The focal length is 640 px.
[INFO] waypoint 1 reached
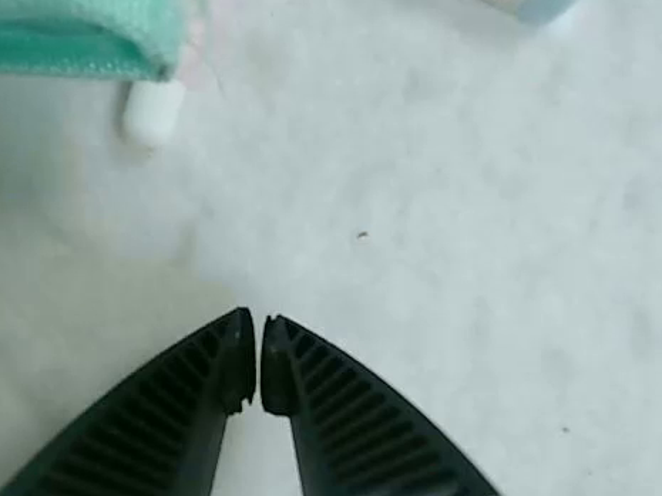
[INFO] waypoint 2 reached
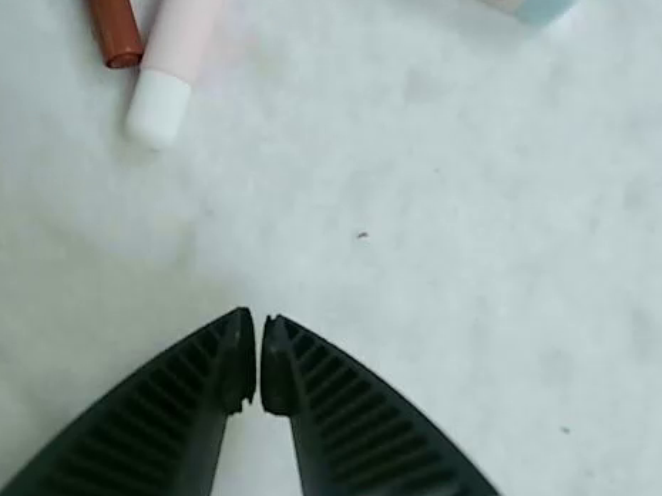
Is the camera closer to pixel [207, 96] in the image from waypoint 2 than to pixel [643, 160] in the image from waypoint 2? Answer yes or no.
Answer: Yes.
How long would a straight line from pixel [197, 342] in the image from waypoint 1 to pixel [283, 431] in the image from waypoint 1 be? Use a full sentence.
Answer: Taking depth into account, pixel [197, 342] in the image from waypoint 1 and pixel [283, 431] in the image from waypoint 1 are 52 mm apart.
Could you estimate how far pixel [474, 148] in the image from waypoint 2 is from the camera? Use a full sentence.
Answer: The camera sees pixel [474, 148] in the image from waypoint 2 at a depth of 192 mm.
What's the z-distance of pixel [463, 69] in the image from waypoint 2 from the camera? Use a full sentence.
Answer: Pixel [463, 69] in the image from waypoint 2 has a depth from the camera of 195 mm.
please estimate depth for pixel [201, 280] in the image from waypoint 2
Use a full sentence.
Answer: The camera depth at pixel [201, 280] in the image from waypoint 2 is 168 mm.
